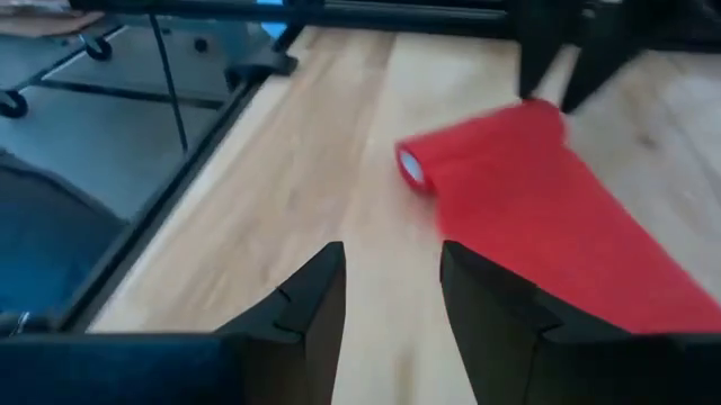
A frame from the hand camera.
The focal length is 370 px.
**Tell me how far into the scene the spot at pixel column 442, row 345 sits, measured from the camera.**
~0.151 meters

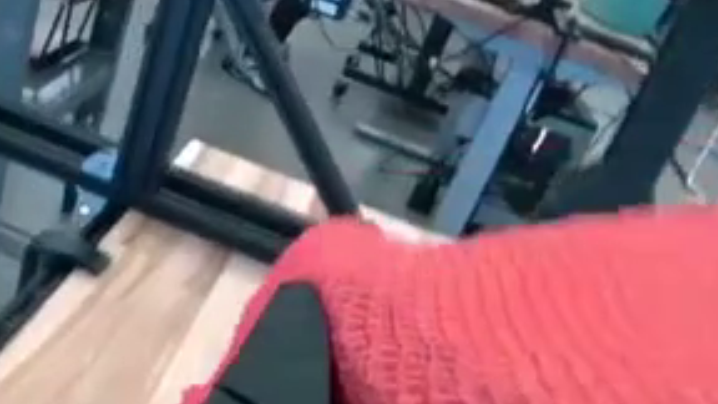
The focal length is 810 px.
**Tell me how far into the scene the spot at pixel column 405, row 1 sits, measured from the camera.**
~2.075 meters

